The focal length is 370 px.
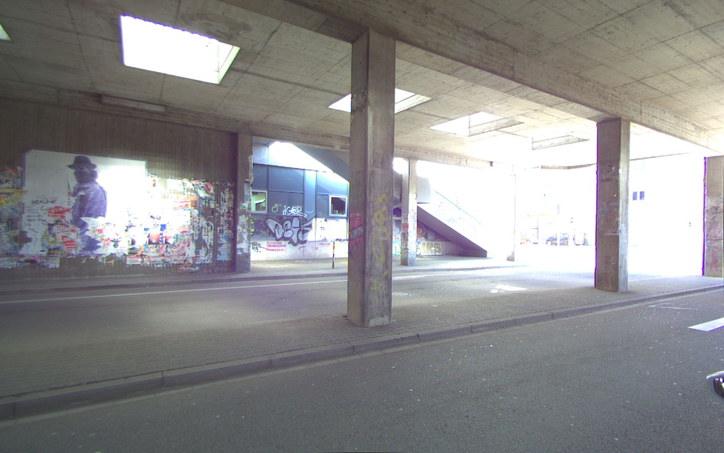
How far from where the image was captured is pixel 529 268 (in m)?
15.0

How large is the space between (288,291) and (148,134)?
662 cm

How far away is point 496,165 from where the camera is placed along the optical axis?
18931 mm

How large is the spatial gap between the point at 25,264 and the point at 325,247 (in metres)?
10.8

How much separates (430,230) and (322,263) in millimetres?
8584

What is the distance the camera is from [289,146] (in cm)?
1691

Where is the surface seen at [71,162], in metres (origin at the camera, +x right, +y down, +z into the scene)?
(-7.97, -1.74, 10.10)

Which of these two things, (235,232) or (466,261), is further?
(466,261)

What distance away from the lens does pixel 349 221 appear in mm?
5488

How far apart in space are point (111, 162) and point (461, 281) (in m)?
10.6

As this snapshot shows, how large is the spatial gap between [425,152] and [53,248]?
1332 cm

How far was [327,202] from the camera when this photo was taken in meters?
17.9

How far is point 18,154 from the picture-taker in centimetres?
951

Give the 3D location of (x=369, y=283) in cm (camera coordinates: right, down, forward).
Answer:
(6, 74, 524)

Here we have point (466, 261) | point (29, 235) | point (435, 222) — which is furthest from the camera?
point (435, 222)

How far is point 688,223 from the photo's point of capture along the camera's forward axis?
130 ft

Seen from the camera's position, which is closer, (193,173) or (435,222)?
(193,173)

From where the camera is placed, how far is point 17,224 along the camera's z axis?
9.55 m

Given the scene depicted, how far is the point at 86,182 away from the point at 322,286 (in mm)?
7206

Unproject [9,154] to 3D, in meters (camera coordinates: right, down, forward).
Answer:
(-9.03, -1.83, 9.44)

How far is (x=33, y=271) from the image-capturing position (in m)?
9.74

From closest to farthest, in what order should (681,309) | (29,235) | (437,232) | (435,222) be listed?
(681,309), (29,235), (435,222), (437,232)

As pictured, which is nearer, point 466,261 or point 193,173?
point 193,173
